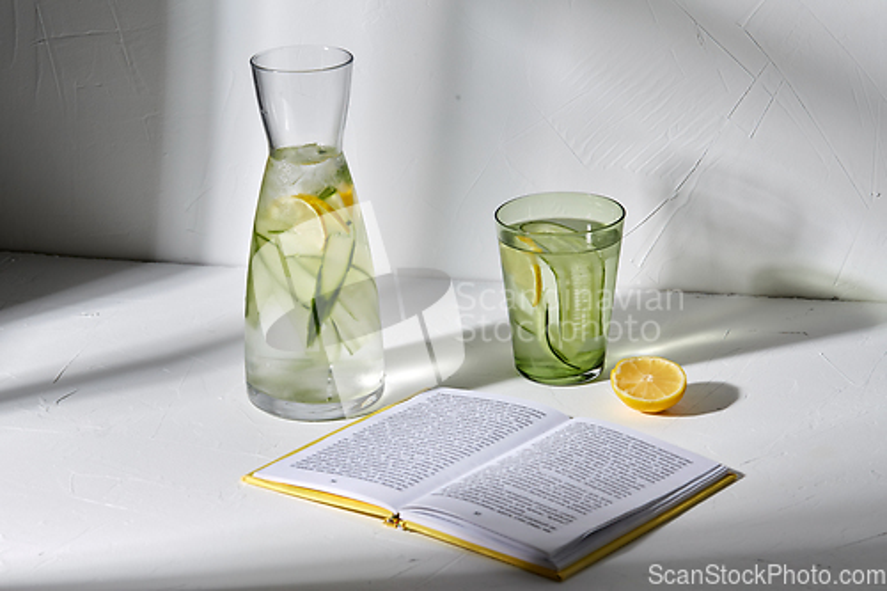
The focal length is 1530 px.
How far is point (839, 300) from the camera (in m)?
1.251
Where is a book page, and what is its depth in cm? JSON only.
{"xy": [565, 483], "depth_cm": 95.8}
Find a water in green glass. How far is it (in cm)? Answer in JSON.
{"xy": [559, 297], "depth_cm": 109.8}
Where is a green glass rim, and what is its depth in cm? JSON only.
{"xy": [556, 194], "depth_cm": 116.2}
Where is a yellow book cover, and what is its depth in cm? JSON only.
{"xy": [499, 478], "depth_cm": 96.6}
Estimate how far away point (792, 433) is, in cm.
103.2
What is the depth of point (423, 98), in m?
1.242
